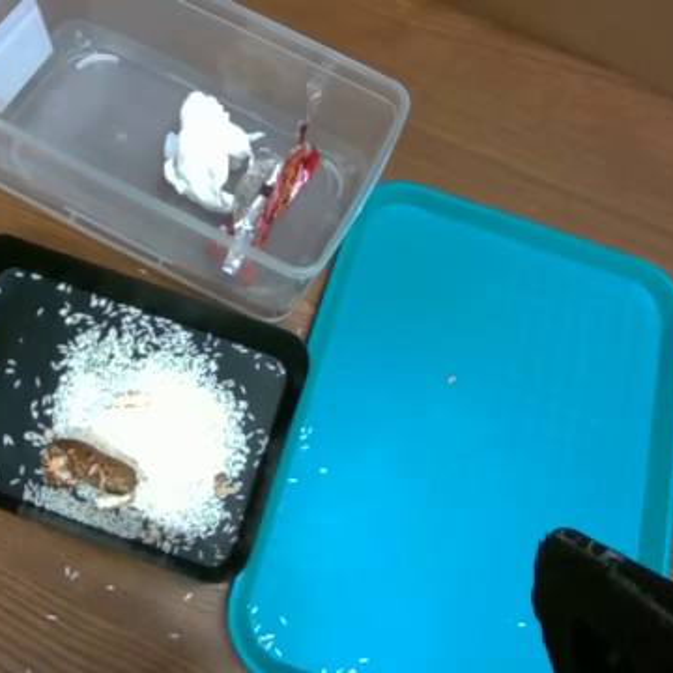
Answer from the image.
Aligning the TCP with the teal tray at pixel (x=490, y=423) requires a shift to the right.
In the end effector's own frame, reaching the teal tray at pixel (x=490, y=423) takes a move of 19.2 cm to the right, 19.9 cm down and 33.2 cm forward.
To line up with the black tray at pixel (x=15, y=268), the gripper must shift left.
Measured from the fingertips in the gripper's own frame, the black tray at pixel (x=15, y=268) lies 18.5 cm to the left, 9.0 cm down and 38.7 cm forward.
